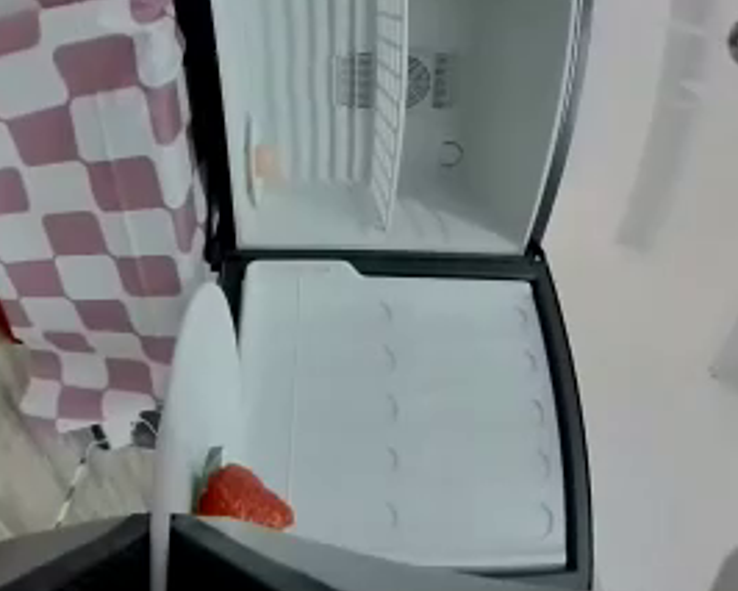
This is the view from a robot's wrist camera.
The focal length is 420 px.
depth reading for the point at (90, 1) (m): 0.281
more distant of the point at (459, 18) / the point at (362, 414): point at (459, 18)
camera range to the point at (384, 90) (m): 0.605
the point at (284, 237) depth (m): 0.610
range to the point at (65, 54) (m): 0.298
